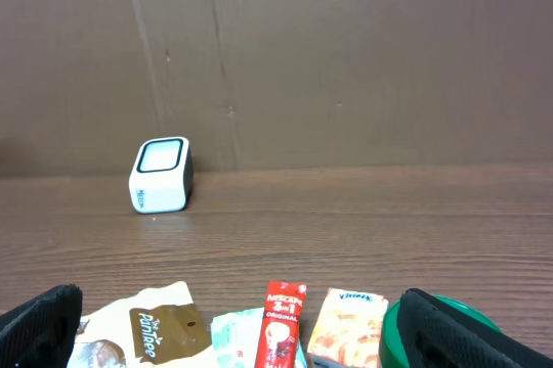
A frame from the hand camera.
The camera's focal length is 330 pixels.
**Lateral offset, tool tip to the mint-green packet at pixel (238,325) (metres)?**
Around 0.003 metres to the left.

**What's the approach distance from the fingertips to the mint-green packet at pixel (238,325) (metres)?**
The mint-green packet at pixel (238,325): 0.136 metres.

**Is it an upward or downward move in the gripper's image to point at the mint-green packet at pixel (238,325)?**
The answer is down.

